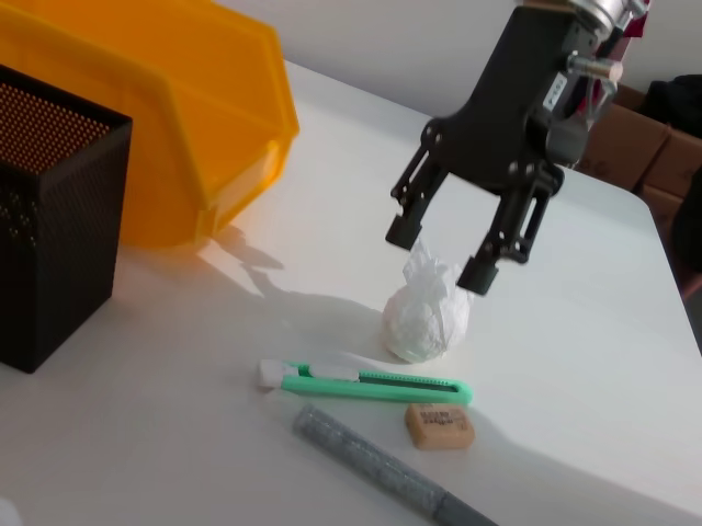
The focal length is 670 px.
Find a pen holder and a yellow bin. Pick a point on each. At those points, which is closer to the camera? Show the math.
Pen holder: at (64, 145), depth: about 33.3 cm
Yellow bin: at (191, 68), depth: about 47.7 cm
Comparison: 33.3 < 47.7
Closer to the camera: pen holder
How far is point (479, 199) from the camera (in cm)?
62.6
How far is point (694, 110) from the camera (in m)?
2.46
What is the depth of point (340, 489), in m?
0.32
